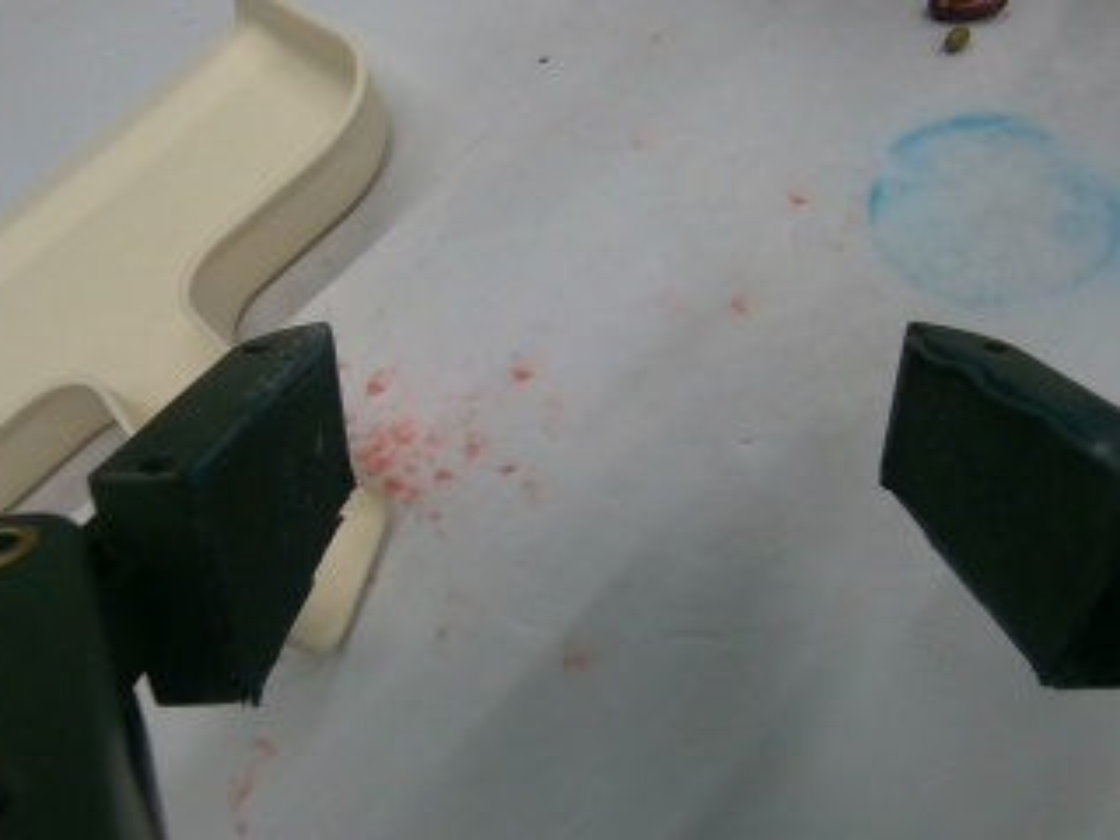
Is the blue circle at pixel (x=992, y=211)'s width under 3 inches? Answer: yes
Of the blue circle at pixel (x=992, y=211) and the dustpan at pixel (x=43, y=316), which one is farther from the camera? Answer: the dustpan
